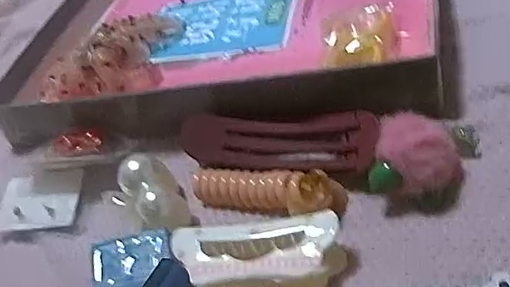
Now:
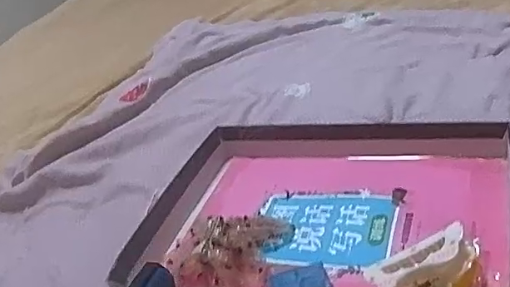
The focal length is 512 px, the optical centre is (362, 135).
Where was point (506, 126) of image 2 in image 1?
out of view
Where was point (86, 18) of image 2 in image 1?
out of view
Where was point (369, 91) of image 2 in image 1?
out of view
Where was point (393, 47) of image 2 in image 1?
out of view
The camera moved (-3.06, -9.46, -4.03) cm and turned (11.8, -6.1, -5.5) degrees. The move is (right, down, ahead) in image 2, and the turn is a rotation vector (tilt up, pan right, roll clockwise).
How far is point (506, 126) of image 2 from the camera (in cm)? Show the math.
Same point in image 1: out of view, so can't triangulate
Estimated depth: about 46.4 cm
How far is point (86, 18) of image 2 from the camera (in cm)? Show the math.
Same point in image 1: out of view, so can't triangulate
Estimated depth: about 123.7 cm
